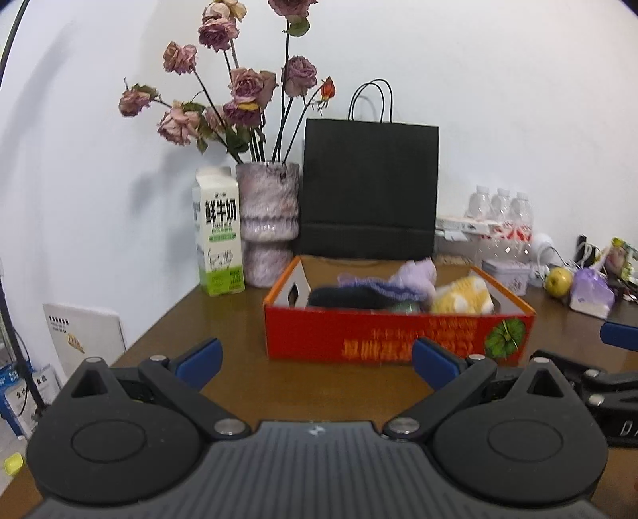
Of the milk carton @ (x=219, y=231) and the brown table @ (x=239, y=379), which has the smaller depth?

The brown table

How wide do my fingers need to spread to hold the milk carton @ (x=219, y=231) (inches)? A rough figure will do. Spell it out.

Three inches

Which is closest to the camera between the black paper bag @ (x=370, y=187) and the red cardboard box @ (x=398, y=333)?

The red cardboard box

